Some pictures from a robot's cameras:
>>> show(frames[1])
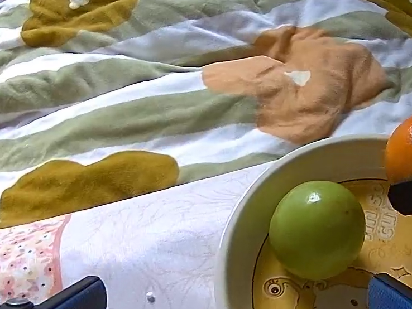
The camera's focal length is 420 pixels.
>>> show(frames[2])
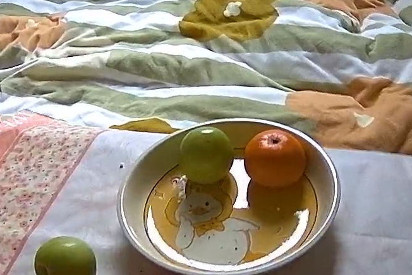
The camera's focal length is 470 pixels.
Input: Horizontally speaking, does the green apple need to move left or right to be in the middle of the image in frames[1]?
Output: Left.
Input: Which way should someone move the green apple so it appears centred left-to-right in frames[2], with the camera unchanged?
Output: Right.
